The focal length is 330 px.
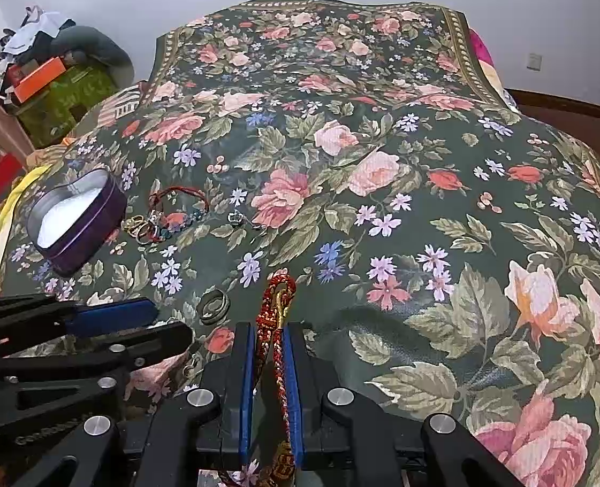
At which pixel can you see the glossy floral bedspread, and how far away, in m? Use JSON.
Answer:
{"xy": [434, 220], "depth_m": 0.150}

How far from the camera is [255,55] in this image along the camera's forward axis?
0.63 metres

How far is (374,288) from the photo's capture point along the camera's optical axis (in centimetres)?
13.6

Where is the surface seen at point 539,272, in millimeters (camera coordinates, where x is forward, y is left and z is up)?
(114, -103, -11)

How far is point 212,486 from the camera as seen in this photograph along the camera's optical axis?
111 millimetres

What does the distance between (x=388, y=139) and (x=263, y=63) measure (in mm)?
491

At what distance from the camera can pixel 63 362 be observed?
9.7 cm

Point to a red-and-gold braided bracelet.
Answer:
[273,322]

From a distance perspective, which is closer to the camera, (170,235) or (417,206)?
(417,206)

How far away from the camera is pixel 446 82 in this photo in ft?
1.77

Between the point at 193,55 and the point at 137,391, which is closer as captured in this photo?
the point at 137,391

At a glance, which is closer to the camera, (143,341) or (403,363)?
(403,363)

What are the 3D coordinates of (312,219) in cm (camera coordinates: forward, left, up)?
(19.4, -0.7, 1.4)

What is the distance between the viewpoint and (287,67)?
1.510ft

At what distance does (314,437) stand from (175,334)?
0.12 meters

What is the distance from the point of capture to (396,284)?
13.3 cm

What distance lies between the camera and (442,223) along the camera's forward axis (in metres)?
0.15

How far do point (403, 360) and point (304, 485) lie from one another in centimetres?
5.9

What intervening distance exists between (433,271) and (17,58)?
76.37 inches
